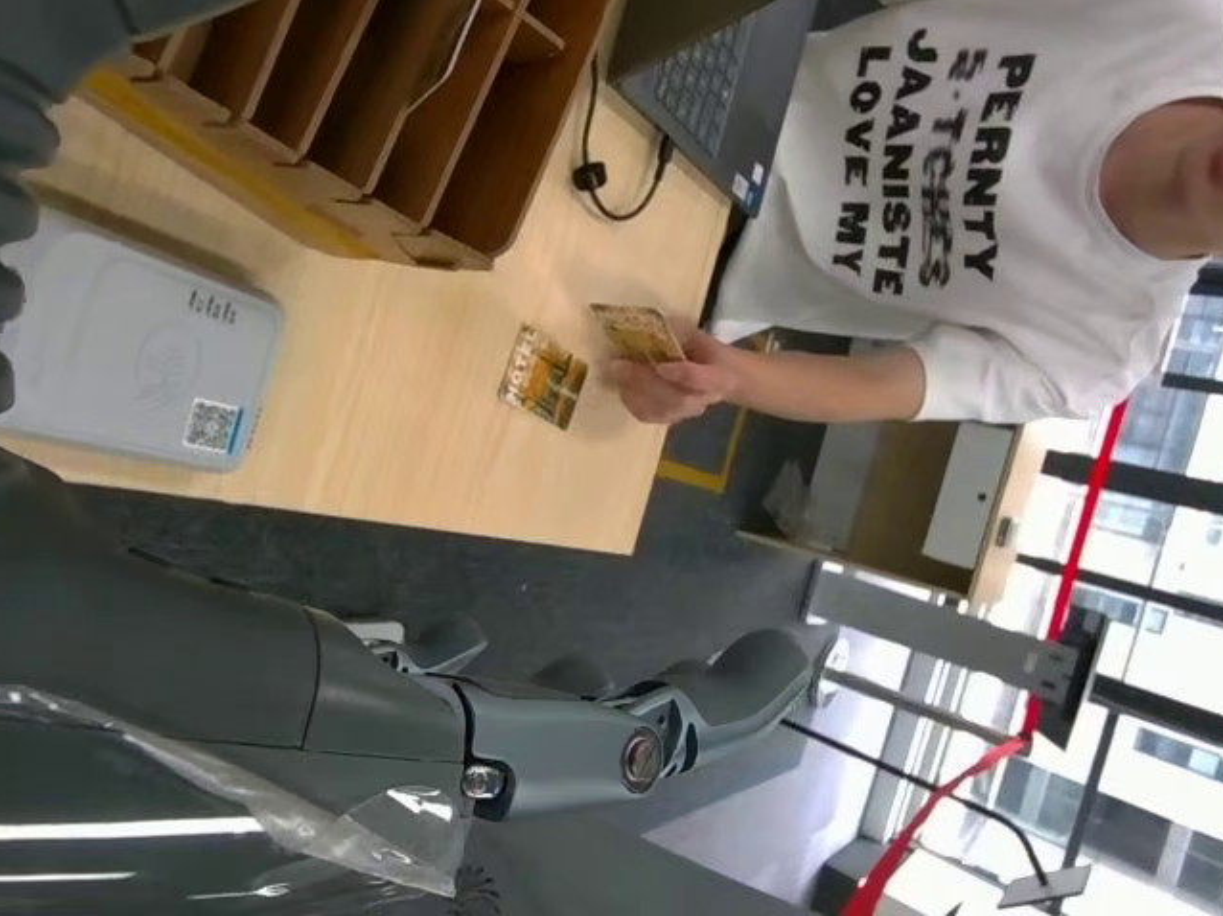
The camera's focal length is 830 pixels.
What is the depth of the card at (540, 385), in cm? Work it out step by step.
Physical span: about 5.3 cm
Endpoints: (528, 411), (560, 345)
Apparent span = sqrt((560 - 528)^2 + (411 - 345)^2) = 73 px
Distance from the camera = focal length * physical span / apparent span = 830 * 5.3 / 73 = 60.3 cm
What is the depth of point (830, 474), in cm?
307.7
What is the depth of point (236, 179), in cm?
34.7
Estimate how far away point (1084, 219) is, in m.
0.769
